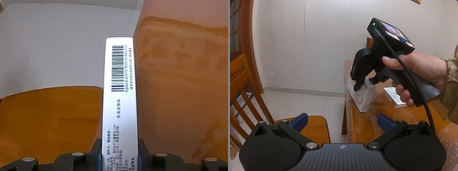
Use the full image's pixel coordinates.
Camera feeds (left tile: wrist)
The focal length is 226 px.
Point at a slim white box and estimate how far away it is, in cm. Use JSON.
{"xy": [120, 114], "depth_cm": 12.4}
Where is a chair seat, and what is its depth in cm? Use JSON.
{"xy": [42, 124], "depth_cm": 59.0}
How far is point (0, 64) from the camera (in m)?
1.24
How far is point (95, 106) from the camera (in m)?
0.60
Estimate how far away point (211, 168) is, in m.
0.08
